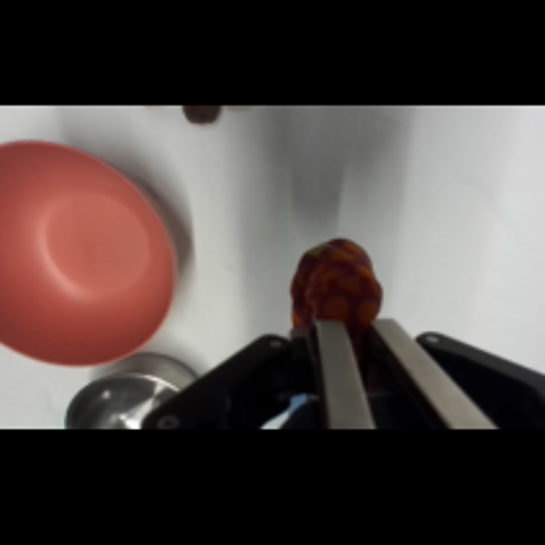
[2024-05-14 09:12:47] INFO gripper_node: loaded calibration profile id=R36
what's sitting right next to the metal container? A pinkish-red bowl is right next to it.
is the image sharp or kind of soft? It's soft and a bit blurry overall.
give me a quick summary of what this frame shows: A wrist-type camera view of a gripper at a dark red and orange patterned object on a white surface, with a pinkish-red bowl and a shiny metal container off to the left.
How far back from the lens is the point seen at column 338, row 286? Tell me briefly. Roughly 12.4 cm.
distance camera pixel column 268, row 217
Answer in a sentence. Pixel column 268, row 217 sits about 27.7 cm away.
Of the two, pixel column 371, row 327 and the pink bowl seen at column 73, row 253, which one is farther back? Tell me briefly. the pink bowl seen at column 73, row 253
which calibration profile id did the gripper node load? It loaded profile R36.
